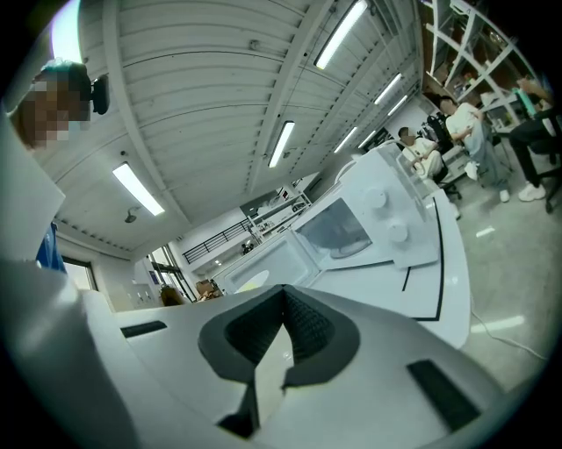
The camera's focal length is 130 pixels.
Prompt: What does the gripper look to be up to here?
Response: Approaching a white appliance-like unit

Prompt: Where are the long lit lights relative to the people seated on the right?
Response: The lit lights are on the ceiling, above the seated people.

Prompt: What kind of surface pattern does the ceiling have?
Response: The ceiling has a ribbed pattern of parallel lines running across its panels.

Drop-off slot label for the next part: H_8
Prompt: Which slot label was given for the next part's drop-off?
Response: The next part's drop-off slot is labelled H_8.

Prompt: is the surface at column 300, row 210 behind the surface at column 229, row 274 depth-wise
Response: Yes

